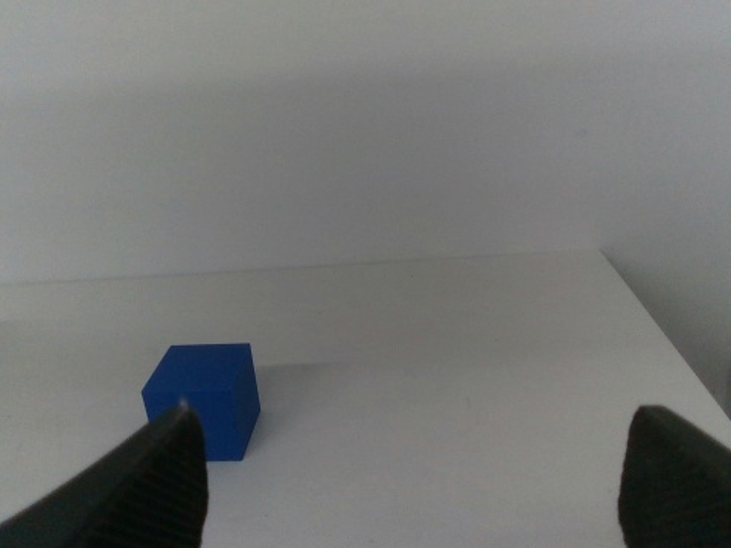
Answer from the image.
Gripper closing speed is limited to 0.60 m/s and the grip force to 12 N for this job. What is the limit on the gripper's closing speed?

The closing speed is limited to 0.60 m/s.

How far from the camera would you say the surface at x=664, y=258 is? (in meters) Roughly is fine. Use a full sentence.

The surface at x=664, y=258 lies at roughly 0.67 m from the camera.

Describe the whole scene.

A solid-coloured blue cube sits on a plain white surface, left of centre, with pale walls behind and to the right. Two dark gripper fingers reach in from the lower left and lower right, and the left one overlaps part of the cube in the view. The rest of the surface between the fingers looks empty.

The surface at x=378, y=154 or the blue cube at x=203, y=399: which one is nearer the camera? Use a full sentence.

Comparing how far the surface at x=378, y=154 and the blue cube at x=203, y=399 are from the camera, the nearer is the blue cube at x=203, y=399.

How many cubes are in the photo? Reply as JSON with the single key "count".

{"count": 1}

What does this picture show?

It shows a blue cube on a white surface, seen between the two dark fingers of a gripper.

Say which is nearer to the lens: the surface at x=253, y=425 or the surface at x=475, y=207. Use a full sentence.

In the depth comparison of the surface at x=253, y=425 and the surface at x=475, y=207, the closer one is the surface at x=253, y=425.

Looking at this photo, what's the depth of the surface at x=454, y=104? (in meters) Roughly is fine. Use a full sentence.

The surface at x=454, y=104 lies at roughly 0.61 m from the camera.

